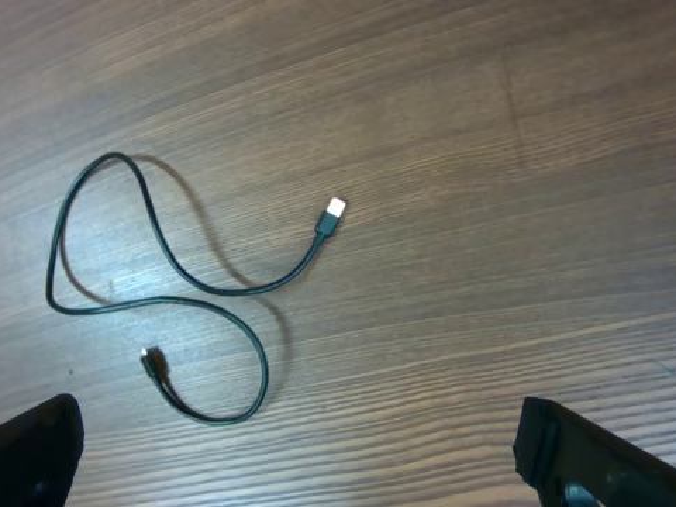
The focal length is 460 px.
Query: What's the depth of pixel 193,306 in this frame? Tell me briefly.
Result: Roughly 401 mm from the viewpoint.
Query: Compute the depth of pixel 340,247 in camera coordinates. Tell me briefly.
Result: 381 mm from the camera.
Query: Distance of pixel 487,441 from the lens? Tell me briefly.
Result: Somewhere near 354 mm.
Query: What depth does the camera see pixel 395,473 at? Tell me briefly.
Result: It's 365 mm away.
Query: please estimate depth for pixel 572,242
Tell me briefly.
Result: Roughly 351 mm.
